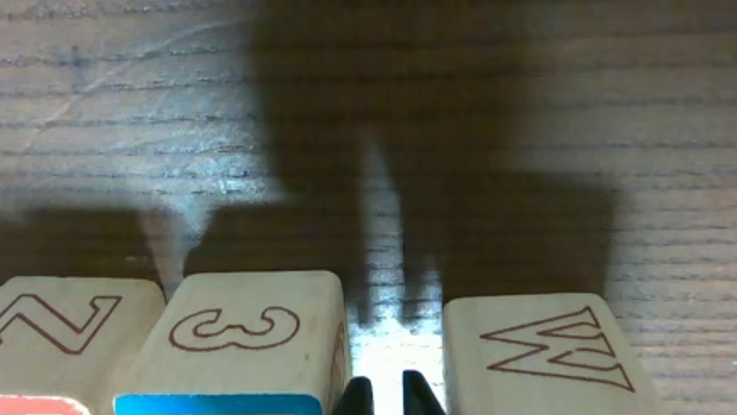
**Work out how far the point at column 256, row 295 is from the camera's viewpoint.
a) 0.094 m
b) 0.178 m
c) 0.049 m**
a) 0.094 m

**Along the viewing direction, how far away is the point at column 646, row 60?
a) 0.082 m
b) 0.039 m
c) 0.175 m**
a) 0.082 m

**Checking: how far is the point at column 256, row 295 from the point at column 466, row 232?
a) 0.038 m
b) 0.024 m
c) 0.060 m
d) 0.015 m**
a) 0.038 m

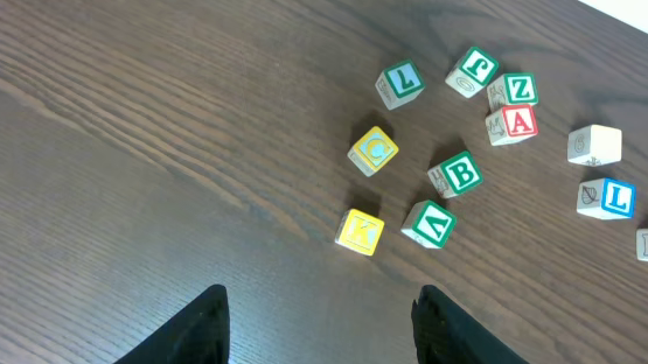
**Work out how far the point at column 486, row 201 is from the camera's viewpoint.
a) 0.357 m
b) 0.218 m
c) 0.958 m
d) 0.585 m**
a) 0.357 m

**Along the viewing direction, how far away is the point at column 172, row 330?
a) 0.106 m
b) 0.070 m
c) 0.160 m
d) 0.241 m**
b) 0.070 m

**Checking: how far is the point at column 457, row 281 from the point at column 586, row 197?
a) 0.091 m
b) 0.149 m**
b) 0.149 m

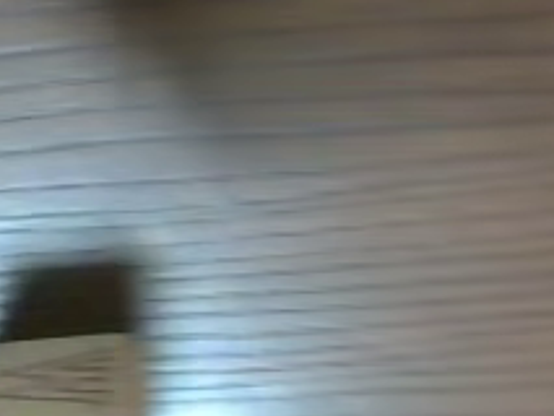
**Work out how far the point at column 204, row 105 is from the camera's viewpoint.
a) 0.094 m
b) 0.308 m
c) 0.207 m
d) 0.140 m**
d) 0.140 m

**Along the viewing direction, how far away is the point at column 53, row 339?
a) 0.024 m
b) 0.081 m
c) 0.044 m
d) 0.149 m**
d) 0.149 m

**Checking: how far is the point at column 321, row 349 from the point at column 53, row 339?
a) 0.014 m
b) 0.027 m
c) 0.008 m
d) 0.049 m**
d) 0.049 m

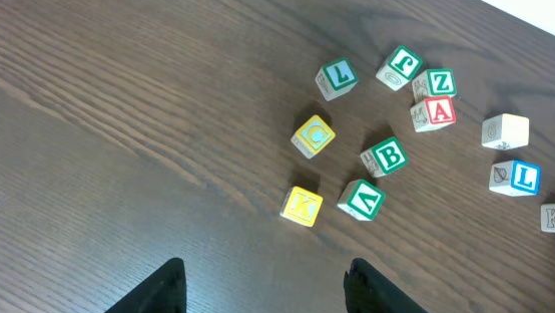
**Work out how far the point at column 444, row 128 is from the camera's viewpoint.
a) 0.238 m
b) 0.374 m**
b) 0.374 m

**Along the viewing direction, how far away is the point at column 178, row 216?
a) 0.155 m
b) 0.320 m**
b) 0.320 m

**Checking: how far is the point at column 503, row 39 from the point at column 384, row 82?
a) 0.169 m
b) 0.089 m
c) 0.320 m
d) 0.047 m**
a) 0.169 m

